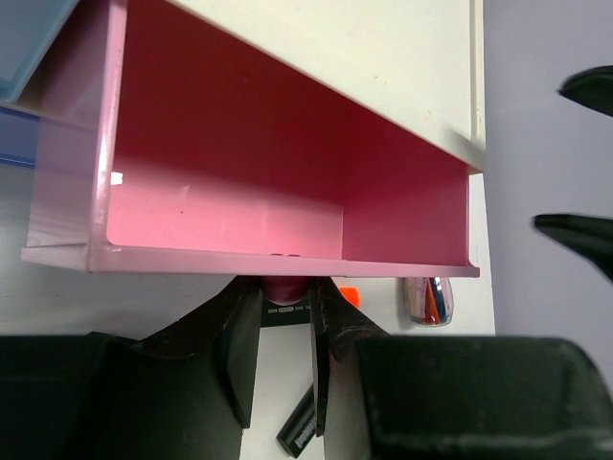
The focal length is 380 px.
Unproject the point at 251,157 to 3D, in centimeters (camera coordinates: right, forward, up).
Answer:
(-2.1, 16.5, 3.3)

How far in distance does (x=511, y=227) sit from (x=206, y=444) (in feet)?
2.196

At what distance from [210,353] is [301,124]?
0.139 metres

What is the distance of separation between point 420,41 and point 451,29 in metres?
0.030

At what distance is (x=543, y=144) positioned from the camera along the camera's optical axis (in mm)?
587

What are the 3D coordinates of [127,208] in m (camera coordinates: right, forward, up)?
(-0.059, 0.129, 0.009)

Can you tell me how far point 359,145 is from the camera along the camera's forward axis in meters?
0.203

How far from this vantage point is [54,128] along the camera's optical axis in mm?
95

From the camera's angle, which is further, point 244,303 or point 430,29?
point 430,29

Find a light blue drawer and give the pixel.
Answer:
(24, 38)

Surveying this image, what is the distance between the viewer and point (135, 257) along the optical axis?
0.066m

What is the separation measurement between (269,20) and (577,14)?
2.239ft

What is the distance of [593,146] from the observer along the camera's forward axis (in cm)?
54.4

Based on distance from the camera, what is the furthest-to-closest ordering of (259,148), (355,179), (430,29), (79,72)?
(355,179), (259,148), (430,29), (79,72)

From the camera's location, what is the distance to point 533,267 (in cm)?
60.7

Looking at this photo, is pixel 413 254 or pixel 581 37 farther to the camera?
pixel 581 37

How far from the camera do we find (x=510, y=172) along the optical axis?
62.3 cm

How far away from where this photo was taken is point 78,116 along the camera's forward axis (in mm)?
77
